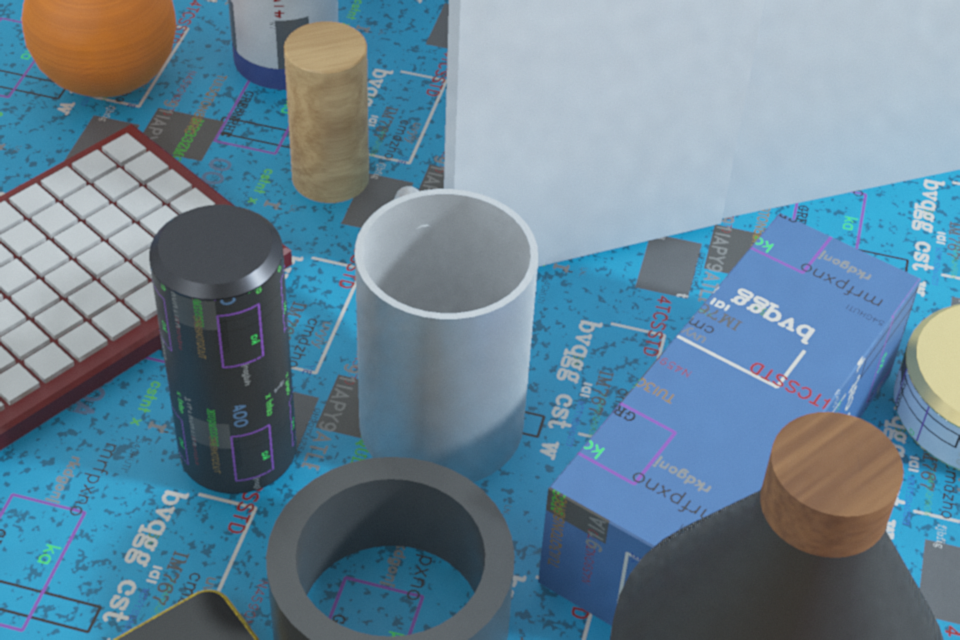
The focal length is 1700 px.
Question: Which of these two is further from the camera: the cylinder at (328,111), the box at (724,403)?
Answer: cylinder

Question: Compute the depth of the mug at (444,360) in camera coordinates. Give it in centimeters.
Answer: 70.2

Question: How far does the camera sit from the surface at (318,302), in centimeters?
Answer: 84.0

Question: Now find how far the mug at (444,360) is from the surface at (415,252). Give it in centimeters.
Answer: 7.2

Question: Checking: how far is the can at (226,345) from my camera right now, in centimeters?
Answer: 68.2

